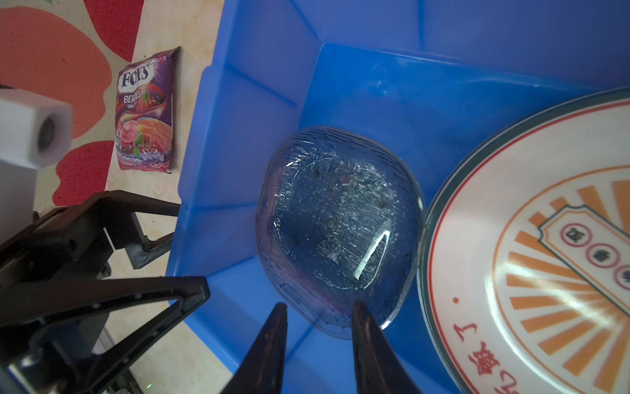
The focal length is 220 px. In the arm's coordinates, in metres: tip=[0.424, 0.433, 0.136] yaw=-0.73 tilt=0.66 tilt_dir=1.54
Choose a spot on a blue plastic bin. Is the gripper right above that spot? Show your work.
Blue plastic bin: at (418, 76)
Spot straight below the gripper: (364, 261)
Offset right in the picture ≈ 0.039 m
Offset up in the picture ≈ 0.134 m
Picture right, in the arm's axes = (cos(yaw), sin(yaw)) = (cos(-0.73), sin(-0.73)) = (0.745, -0.667)
Picture up, in the arm's axes = (-sin(yaw), cos(yaw)) = (0.667, 0.745)
Move = offset right * picture right + offset up * picture up = 0.039 * (0.745, -0.667) + 0.134 * (0.667, 0.745) = (0.118, 0.074) m
New position = tip + move = (0.424, 0.433) + (0.118, 0.074) = (0.542, 0.507) m
Distance to move = sqrt(0.118^2 + 0.074^2) = 0.139 m
Lined up (within 0.02 m)? 0.139 >= 0.02, so no
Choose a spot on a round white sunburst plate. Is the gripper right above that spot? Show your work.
Round white sunburst plate: at (523, 273)
Spot straight below the gripper: (364, 261)
Offset right in the picture ≈ 0.091 m
Offset up in the picture ≈ 0.006 m, after correcting for the viewing angle (in raw pixels, the point is below the landing spot)
Picture right, in the arm's axes = (cos(yaw), sin(yaw)) = (cos(-0.73), sin(-0.73)) = (0.745, -0.667)
Picture up, in the arm's axes = (-sin(yaw), cos(yaw)) = (0.667, 0.745)
Move = offset right * picture right + offset up * picture up = 0.091 * (0.745, -0.667) + 0.006 * (0.667, 0.745) = (0.072, -0.056) m
New position = tip + move = (0.424, 0.433) + (0.072, -0.056) = (0.496, 0.377) m
Distance to move = sqrt(0.072^2 + (-0.056)^2) = 0.091 m
Lined up (within 0.02 m)? 0.091 >= 0.02, so no
